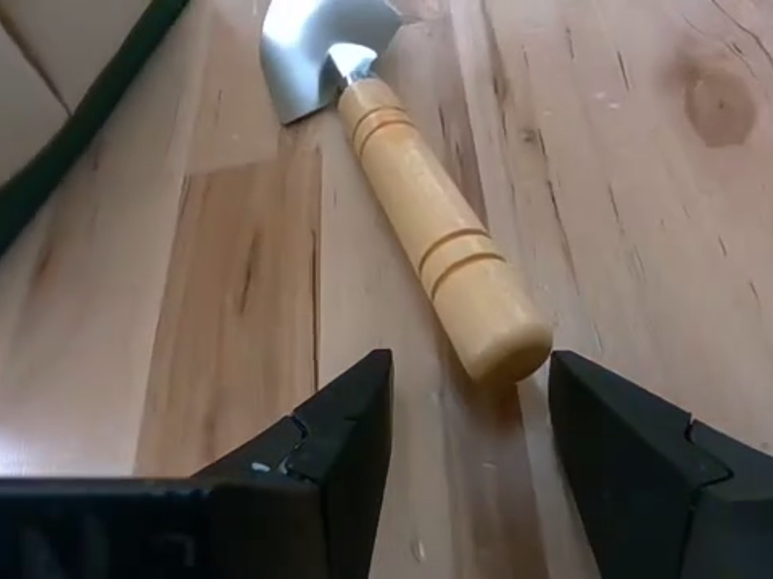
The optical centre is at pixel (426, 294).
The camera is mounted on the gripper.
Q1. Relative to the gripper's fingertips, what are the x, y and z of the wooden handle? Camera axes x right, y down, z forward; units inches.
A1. (0.1, -0.5, -0.5)

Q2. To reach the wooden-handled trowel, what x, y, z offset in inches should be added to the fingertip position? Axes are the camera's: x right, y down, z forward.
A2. (-1.6, -3.9, 2.1)

